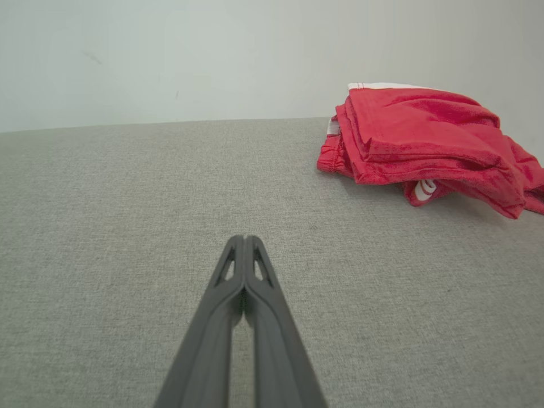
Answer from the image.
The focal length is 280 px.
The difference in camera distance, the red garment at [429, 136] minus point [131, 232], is 3.2 cm.
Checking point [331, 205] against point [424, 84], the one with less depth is point [331, 205].
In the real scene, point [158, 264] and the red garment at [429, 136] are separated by 23.3 cm, point to point.
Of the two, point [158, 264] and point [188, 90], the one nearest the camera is point [158, 264].
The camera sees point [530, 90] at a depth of 68.7 cm.
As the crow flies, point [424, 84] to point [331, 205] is 56.1 cm.
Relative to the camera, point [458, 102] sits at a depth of 27.9 cm.
